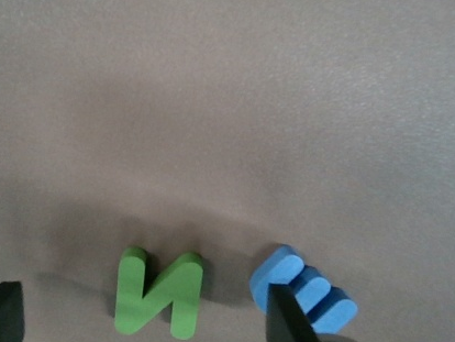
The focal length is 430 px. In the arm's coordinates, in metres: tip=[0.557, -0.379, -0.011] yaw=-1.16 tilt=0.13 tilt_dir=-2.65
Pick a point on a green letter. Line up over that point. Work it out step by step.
Green letter: pixel (176, 286)
Spot straight below the gripper: (144, 308)
Error right in the picture ≈ 0.012 m
Error up in the picture ≈ 0.015 m
Picture right, in the arm's axes = (cos(yaw), sin(yaw)) = (cos(-1.16), sin(-1.16)) = (0.399, -0.917)
Picture up, in the arm's axes = (-sin(yaw), cos(yaw)) = (0.917, 0.399)
Move = error right × picture right + error up × picture up = 0.012 × (0.399, -0.917) + 0.015 × (0.917, 0.399) = (0.019, -0.005) m
New position = tip + move = (0.557, -0.379) + (0.019, -0.005) = (0.576, -0.384) m
Length of the move = √(0.019² + (-0.005)²) = 0.01965 m
Lined up before the move (within 0.02 m)? 0.01965 < 0.02, so yes
